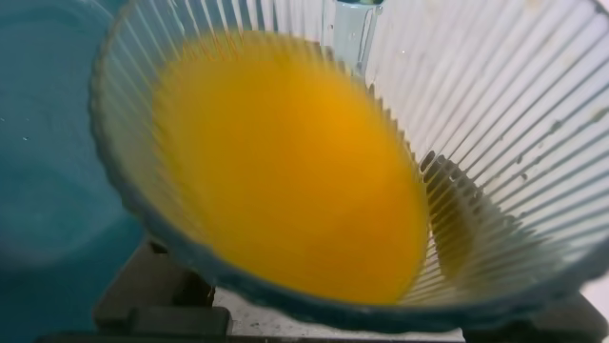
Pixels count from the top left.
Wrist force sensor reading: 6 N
Input: I want to know how far the spot at 25,162 is from the camera. Give it in inches.
Output: approx. 6.7 inches
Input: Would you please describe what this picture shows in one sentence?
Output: A close-up view looks into a ribbed, translucent cup with something orange-yellow inside, with a teal surface to the left and dark gripper parts along the bottom edge.
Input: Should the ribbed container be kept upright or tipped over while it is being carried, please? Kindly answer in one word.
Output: Upright
Input: quick q: the spot at 61,51 under 4 inches from the cam?
Output: no
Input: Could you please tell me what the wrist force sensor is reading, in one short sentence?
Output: The wrist force sensor reads 6 N.
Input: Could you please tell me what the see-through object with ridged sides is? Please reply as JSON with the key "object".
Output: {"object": "cup"}
